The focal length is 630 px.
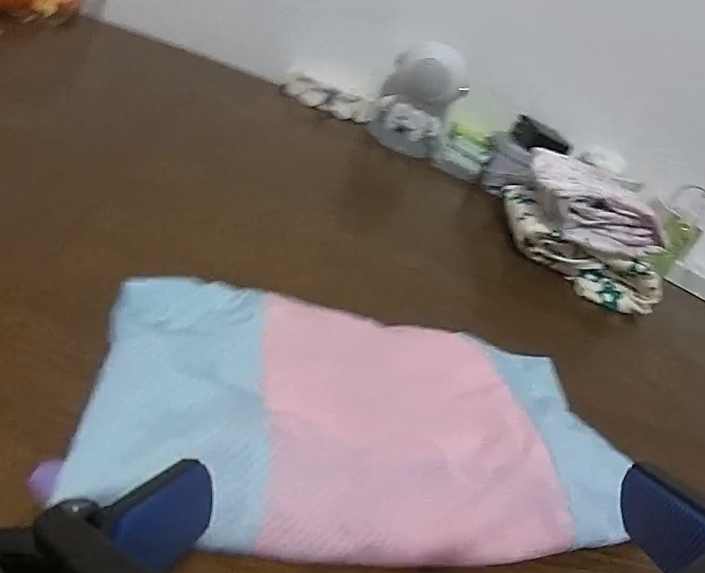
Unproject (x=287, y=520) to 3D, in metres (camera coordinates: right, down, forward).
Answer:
(-0.025, 0.085, 0.217)

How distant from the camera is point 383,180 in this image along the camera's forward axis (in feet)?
1.980

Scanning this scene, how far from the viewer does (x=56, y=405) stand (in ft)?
0.746

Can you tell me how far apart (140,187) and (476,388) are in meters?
0.250

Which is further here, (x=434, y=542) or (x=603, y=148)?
(x=603, y=148)

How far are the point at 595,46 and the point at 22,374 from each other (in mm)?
719

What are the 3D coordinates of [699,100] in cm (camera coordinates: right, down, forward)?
(45.2, -25.4, 71.8)

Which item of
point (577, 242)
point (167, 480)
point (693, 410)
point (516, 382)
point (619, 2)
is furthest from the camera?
point (619, 2)

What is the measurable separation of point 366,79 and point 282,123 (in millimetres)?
172

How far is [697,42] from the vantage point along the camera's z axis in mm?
680

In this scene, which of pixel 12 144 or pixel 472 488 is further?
pixel 12 144

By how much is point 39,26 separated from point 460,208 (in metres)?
0.499

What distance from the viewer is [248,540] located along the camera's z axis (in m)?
0.207

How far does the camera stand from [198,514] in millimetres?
139

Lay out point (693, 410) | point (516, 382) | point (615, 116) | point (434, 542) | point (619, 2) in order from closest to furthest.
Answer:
1. point (434, 542)
2. point (516, 382)
3. point (693, 410)
4. point (619, 2)
5. point (615, 116)

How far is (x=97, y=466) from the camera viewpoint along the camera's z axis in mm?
191

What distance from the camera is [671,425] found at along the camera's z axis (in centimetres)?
43.3

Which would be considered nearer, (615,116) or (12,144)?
(12,144)

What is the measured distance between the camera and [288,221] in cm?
44.3

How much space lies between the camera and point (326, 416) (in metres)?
0.267

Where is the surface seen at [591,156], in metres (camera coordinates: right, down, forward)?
(0.306, -0.171, 0.762)

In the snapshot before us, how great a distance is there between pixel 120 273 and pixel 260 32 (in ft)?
1.646

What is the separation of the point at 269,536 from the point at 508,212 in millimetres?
482
